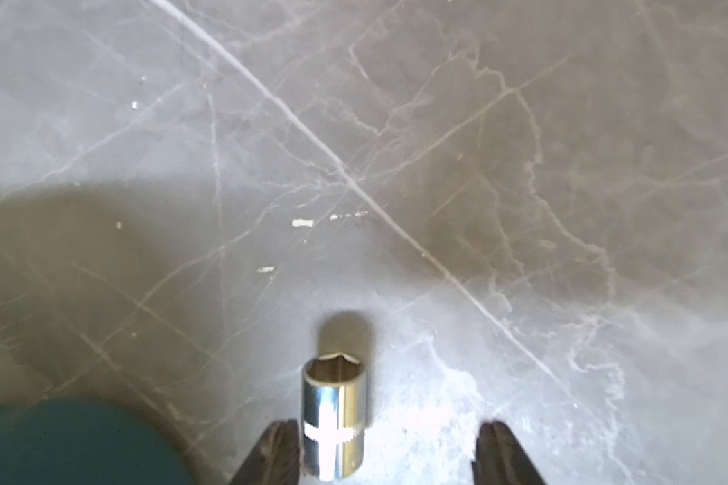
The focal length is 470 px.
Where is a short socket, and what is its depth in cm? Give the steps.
Location: (334, 396)
Edges: (301, 416), (366, 416)
Size in pixels = 366 − 301 = 65 px
Actual size ≈ 1.9 cm
Distance from the camera = focal length × actual size / size in pixels = 470 × 1.9 / 65 = 13.7 cm
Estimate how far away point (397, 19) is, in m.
0.128
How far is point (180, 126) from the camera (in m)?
0.139
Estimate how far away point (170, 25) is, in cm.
13.6
